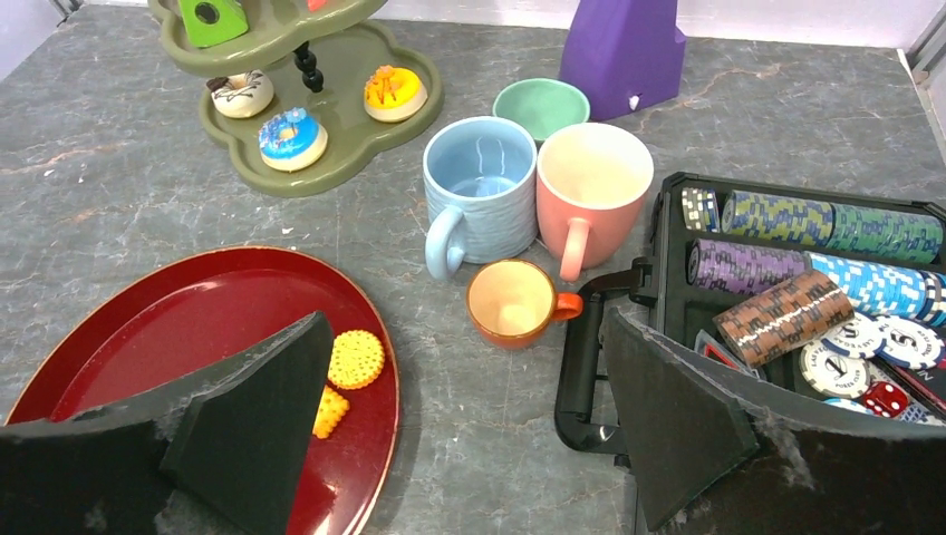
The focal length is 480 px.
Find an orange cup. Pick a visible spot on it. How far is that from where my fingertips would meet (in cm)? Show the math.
Where the fingertips would meet: pixel (465, 323), depth ≈ 15.0 cm
Orange cup: pixel (517, 303), depth ≈ 34.9 cm
Forward = object depth − fingertip depth = 34.9 − 15.0 = 19.9 cm
Right of the fingertips ≈ 3.5 cm
Down from the fingertips ≈ 0.8 cm
Straight-line distance = √(forward² + right² + down²) = √(19.9² + 3.5² + 0.8²) = 20.2 cm
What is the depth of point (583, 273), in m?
0.41
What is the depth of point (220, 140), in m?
0.53
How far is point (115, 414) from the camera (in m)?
0.07
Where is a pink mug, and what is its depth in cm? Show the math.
Location: (596, 162)
Opposite edges: (595, 123), (595, 265)
Size in the image = 265 − 123 = 142 px
Actual size ≈ 10.9 cm
Depth = focal length × actual size / size in the image = 480 × 10.9 / 142 = 36.8 cm
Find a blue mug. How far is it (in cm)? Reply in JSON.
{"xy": [481, 151], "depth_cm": 42.0}
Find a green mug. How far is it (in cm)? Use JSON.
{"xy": [540, 103], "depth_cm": 47.1}
